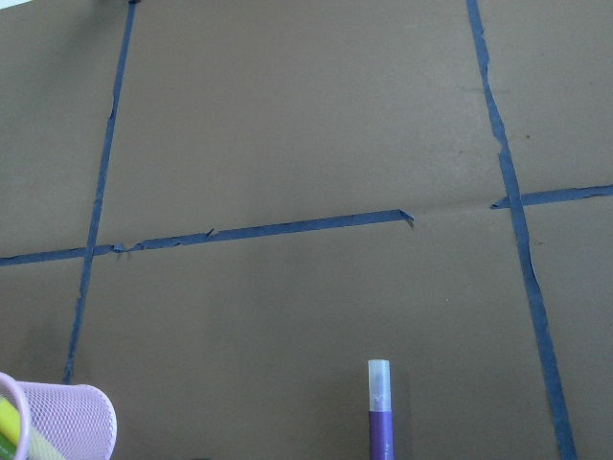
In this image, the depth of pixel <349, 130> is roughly 16.6 in.
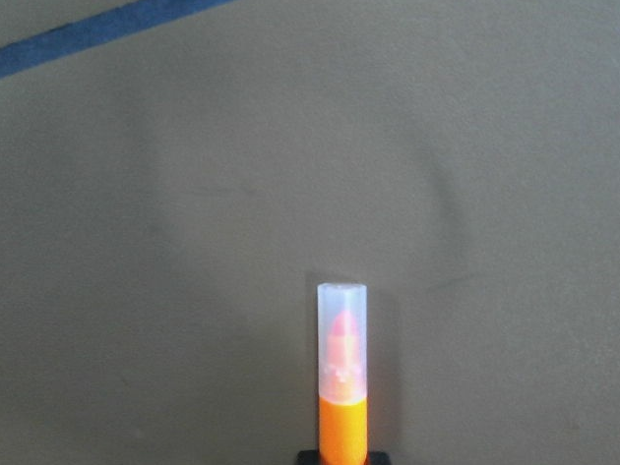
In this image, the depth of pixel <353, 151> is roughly 6.0 in.
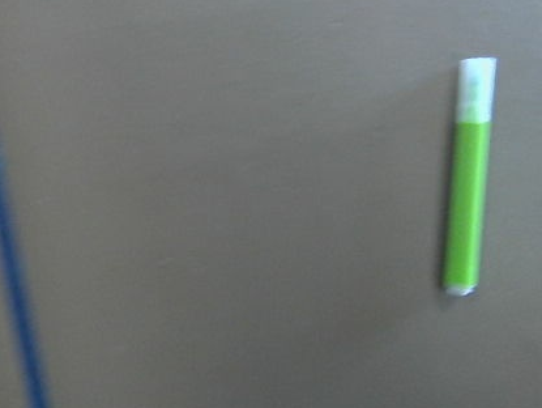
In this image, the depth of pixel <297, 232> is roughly 13.3 in.
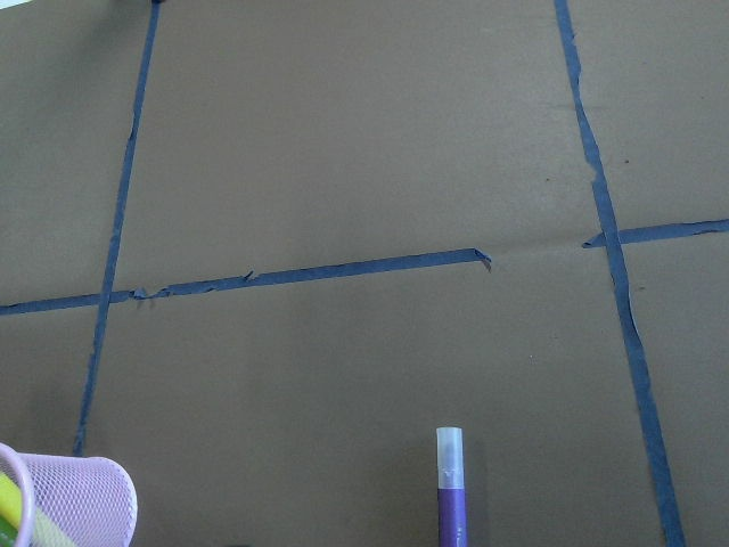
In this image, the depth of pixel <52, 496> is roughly 12.2 in.
